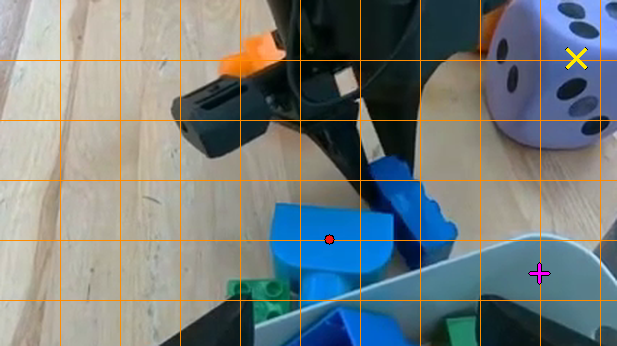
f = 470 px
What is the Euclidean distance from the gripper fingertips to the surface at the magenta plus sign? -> roughly 12.1 cm
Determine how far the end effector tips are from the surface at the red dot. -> roughly 13.4 cm
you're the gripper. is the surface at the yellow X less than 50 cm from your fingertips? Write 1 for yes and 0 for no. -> 1
